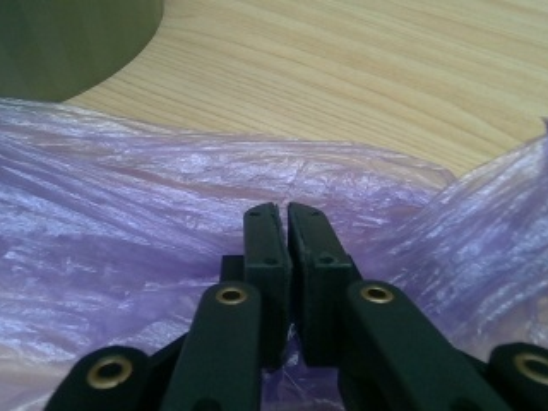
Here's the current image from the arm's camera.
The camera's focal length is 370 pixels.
Quick one: depth of the point at [314, 153]?
Options: 25.4 cm | 12.8 cm
12.8 cm
I'm wondering how far the pale wooden worktop @ [416, 77] is from the point at [233, 173].
Options: 10.5 cm | 16.9 cm
10.5 cm
I'd like the distance from the camera to the green bucket @ [16, 43].
Options: 35.3 cm | 24.4 cm | 16.9 cm | 11.7 cm
11.7 cm
